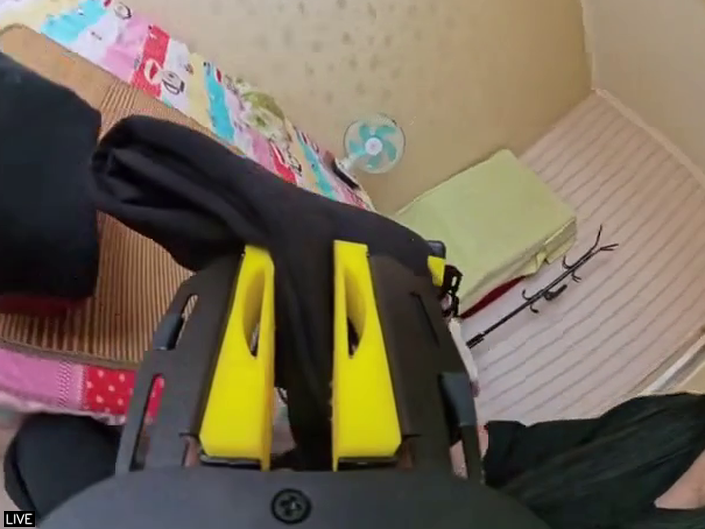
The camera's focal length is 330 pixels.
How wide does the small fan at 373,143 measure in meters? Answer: approximately 0.39 m
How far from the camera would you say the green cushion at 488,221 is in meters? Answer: approximately 2.44 m
